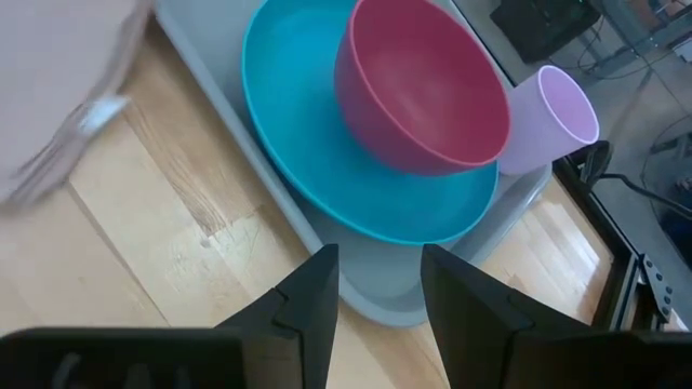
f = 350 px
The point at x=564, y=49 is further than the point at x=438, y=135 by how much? 2486 millimetres
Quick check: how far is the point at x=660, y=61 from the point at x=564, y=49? 1695 millimetres
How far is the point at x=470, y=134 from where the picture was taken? 285 millimetres
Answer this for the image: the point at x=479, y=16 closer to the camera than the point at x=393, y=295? No
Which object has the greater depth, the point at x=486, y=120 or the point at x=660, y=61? The point at x=660, y=61
